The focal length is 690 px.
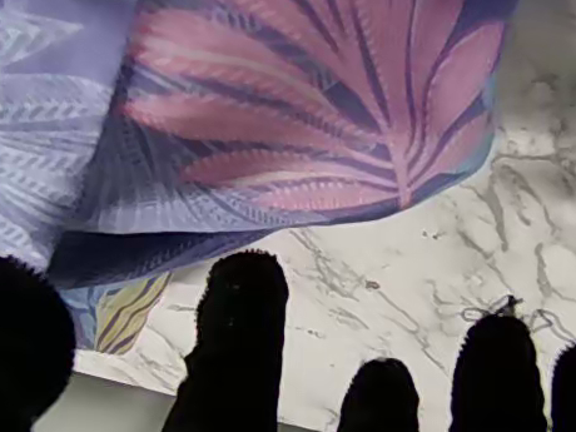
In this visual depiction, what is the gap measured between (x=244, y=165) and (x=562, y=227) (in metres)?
0.140

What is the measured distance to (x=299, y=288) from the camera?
0.319 m

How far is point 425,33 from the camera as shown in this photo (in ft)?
0.421

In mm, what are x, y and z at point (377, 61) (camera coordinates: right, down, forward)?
(16, -28, 124)

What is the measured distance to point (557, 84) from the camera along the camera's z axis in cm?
18.4

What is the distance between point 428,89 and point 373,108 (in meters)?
0.014

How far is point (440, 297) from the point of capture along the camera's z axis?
285mm

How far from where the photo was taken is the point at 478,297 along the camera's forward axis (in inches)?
10.80

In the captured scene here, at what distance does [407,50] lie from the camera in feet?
0.416

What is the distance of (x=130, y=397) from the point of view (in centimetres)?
54.5

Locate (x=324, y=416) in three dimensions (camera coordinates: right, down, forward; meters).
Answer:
(0.024, 0.129, 0.435)

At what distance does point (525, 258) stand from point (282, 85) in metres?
0.159

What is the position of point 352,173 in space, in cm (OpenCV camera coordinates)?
(1.3, -0.8, 13.8)

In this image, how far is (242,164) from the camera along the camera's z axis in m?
0.129

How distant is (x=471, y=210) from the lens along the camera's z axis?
0.235 m
